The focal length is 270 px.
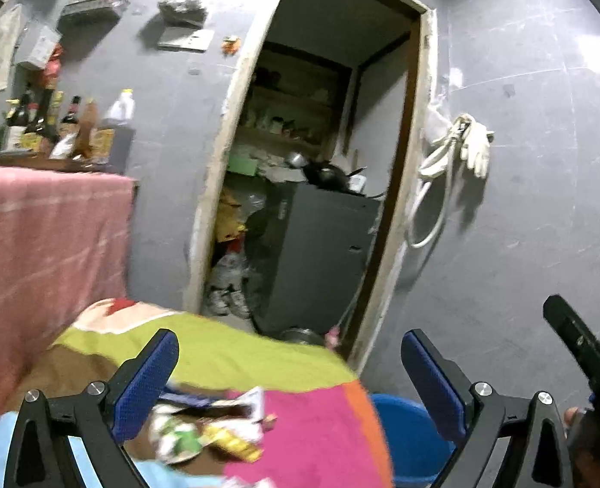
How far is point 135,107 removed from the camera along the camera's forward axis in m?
0.616

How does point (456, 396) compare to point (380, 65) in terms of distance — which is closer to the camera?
point (456, 396)

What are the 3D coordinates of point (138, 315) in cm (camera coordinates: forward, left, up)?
(38.8, 28.3, -12.3)

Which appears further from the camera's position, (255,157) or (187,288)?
(255,157)

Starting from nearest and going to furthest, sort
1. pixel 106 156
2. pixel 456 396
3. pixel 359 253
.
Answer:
pixel 456 396 < pixel 106 156 < pixel 359 253

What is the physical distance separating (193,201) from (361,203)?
34.08 inches

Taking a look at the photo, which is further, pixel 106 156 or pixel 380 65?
pixel 380 65

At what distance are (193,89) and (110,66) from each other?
1.080 feet

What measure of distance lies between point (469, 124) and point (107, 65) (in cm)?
124.9

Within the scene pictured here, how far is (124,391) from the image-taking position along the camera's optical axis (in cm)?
5.8

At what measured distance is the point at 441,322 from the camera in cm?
82.1

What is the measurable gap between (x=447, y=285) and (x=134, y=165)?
3.642 feet

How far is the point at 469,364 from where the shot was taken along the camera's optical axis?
0.649 metres

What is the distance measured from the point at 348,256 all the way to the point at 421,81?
939 mm

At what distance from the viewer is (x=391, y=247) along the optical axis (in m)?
1.001

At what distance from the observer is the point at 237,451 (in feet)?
0.614

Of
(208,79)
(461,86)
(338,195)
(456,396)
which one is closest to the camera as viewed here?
(456,396)

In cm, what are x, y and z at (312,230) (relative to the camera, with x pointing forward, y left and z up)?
(125.8, -5.9, 6.6)

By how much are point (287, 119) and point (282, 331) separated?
5.336 ft

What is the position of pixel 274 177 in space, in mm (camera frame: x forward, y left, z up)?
(1913, 187, 493)

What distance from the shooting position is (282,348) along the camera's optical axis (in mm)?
430

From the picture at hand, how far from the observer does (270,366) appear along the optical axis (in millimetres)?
374

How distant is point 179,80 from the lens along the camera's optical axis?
0.640 metres
